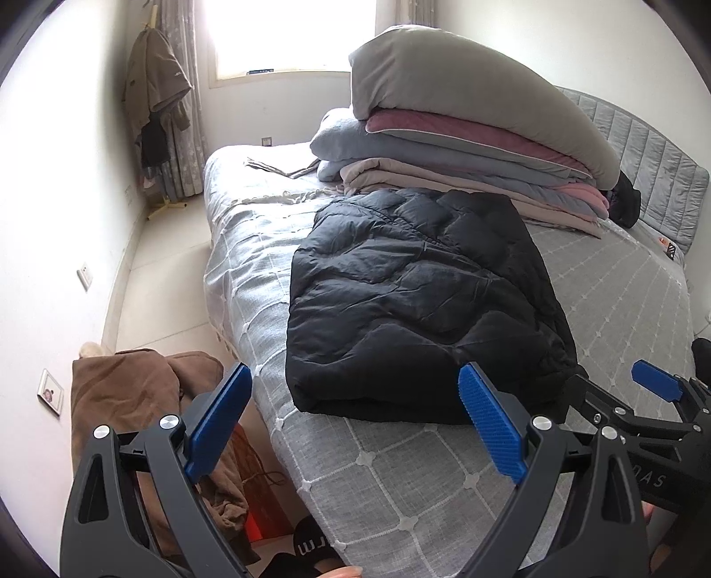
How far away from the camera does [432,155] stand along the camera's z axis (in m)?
0.595

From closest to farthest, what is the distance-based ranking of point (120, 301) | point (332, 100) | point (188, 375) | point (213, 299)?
point (188, 375)
point (213, 299)
point (120, 301)
point (332, 100)

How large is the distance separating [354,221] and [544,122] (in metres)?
0.616

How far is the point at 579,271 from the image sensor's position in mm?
479

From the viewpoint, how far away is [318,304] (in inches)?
8.81

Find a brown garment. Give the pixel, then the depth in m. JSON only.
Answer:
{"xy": [133, 400], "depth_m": 0.255}

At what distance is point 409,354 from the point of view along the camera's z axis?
18.0 centimetres

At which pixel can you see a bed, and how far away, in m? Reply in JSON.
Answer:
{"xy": [400, 489], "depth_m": 0.174}

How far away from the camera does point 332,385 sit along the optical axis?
18.4 centimetres

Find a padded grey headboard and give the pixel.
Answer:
(657, 177)

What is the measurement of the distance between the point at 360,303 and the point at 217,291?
0.328 m

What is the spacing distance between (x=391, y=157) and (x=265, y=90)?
6.141ft

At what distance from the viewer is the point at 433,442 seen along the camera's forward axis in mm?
207

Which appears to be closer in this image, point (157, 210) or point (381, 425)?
point (381, 425)

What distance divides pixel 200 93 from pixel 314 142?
1.700 meters

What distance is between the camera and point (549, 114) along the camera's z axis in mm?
454

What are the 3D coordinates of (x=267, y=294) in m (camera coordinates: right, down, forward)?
(-0.114, 0.006, 0.348)

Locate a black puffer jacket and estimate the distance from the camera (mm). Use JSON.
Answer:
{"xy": [422, 303], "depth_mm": 204}

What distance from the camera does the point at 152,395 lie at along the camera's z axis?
0.270 m

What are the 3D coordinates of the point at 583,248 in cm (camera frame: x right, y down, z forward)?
(64.9, -11.5, 56.9)

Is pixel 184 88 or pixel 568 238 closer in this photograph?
pixel 568 238

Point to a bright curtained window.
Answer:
(289,35)

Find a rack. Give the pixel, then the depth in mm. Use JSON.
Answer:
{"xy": [153, 102], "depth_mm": 1008}
